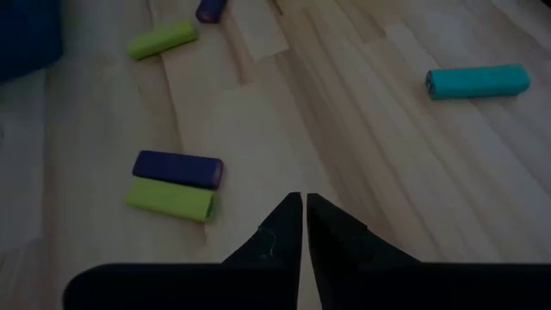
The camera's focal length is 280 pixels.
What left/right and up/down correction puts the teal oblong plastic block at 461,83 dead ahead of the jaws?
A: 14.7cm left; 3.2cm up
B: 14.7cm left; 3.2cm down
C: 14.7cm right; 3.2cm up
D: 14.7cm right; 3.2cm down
C
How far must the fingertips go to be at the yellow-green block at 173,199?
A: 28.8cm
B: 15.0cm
B
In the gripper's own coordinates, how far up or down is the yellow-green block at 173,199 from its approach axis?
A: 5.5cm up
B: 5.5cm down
B
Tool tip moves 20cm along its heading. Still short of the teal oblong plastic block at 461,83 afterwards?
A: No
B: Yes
A
